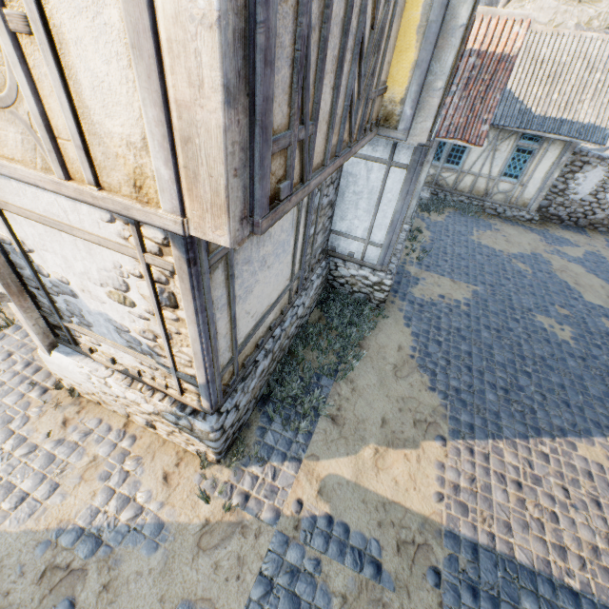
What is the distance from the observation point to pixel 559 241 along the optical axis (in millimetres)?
12727

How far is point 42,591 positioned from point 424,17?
29.0 feet

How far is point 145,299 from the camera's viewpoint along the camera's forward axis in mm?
3277

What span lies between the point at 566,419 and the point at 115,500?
26.9 feet

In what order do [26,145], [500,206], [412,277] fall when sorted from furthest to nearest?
[500,206] → [412,277] → [26,145]

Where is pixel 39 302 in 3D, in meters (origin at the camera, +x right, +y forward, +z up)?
(-3.81, 4.38, 0.03)

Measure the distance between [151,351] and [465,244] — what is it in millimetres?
11434

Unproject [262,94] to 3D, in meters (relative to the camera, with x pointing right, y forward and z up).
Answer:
(-0.24, 1.70, 1.17)

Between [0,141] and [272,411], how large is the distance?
476 centimetres

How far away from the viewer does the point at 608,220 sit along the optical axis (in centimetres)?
1384

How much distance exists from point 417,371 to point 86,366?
6144 millimetres

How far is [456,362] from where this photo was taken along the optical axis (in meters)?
6.97

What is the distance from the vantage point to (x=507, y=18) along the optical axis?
8898 mm

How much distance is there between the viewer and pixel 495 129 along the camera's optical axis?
12531 mm

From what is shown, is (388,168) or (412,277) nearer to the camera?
(388,168)

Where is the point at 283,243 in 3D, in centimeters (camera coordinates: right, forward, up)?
(-33, 464, 94)

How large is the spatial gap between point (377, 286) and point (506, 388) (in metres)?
3.57

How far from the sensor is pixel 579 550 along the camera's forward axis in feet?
14.7

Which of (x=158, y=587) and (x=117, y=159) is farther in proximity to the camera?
(x=158, y=587)

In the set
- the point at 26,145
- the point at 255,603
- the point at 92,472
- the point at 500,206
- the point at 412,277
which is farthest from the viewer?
the point at 500,206

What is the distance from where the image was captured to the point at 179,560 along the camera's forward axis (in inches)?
153

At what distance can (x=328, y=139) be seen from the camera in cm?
310

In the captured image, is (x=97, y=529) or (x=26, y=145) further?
(x=97, y=529)
